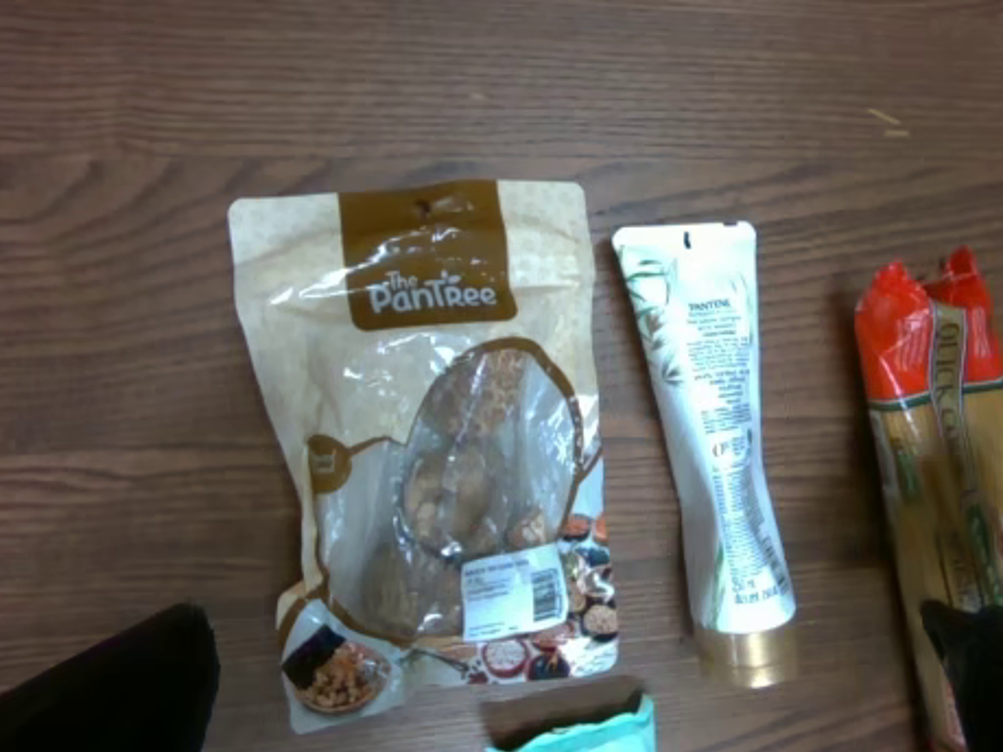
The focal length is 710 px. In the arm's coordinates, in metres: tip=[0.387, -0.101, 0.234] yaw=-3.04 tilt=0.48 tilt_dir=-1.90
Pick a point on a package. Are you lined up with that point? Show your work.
Package: at (416, 291)
Where the gripper would land: (468, 460)
Error right in the image: about -0.022 m
Error up in the image: about 0.071 m
Image right, in the arm's axes = (cos(yaw), sin(yaw)) = (cos(-3.04), sin(-3.04)) = (-0.995, -0.101)
Image up, in the arm's axes = (-sin(yaw), cos(yaw)) = (0.101, -0.995)
Move = error right * image right + error up * image up = -0.022 * (-0.995, -0.101) + 0.071 * (0.101, -0.995) = (0.029, -0.068) m
Target = tip + move = (0.387, -0.101) + (0.029, -0.068) = (0.416, -0.169) m
Distance to move = sqrt(0.029^2 + (-0.068)^2) = 0.074 m
Lined up (within 0.02 m)? 0.074 >= 0.02, so no
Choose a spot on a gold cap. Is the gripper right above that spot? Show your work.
Gold cap: at (746, 659)
Where the gripper would land: (468, 460)
Error right in the image: about 0.120 m
Error up in the image: about -0.087 m
Image right, in the arm's axes = (cos(yaw), sin(yaw)) = (cos(-3.04), sin(-3.04)) = (-0.995, -0.101)
Image up, in the arm's axes = (-sin(yaw), cos(yaw)) = (0.101, -0.995)
Move = error right * image right + error up * image up = 0.120 * (-0.995, -0.101) + (-0.087) * (0.101, -0.995) = (-0.128, 0.074) m
Target = tip + move = (0.387, -0.101) + (-0.128, 0.074) = (0.259, -0.027) m
Distance to move = sqrt((-0.128)^2 + 0.074^2) = 0.148 m
Lined up (within 0.02 m)? 0.148 >= 0.02, so no
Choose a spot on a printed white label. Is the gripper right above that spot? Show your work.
Printed white label: at (514, 582)
Where the gripper would land: (468, 460)
Error right in the image: about 0.020 m
Error up in the image: about -0.055 m
Image right, in the arm's axes = (cos(yaw), sin(yaw)) = (cos(-3.04), sin(-3.04)) = (-0.995, -0.101)
Image up, in the arm's axes = (-sin(yaw), cos(yaw)) = (0.101, -0.995)
Move = error right * image right + error up * image up = 0.020 * (-0.995, -0.101) + (-0.055) * (0.101, -0.995) = (-0.025, 0.053) m
Target = tip + move = (0.387, -0.101) + (-0.025, 0.053) = (0.362, -0.048) m
Distance to move = sqrt((-0.025)^2 + 0.053^2) = 0.059 m
Lined up (within 0.02 m)? 0.059 >= 0.02, so no
